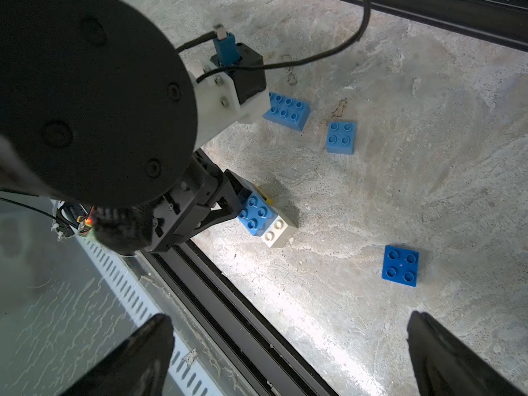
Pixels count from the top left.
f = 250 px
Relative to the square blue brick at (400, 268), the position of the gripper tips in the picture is lower.
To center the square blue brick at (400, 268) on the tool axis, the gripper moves 113 mm right and 92 mm down.
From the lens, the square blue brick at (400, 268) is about 248 mm away.
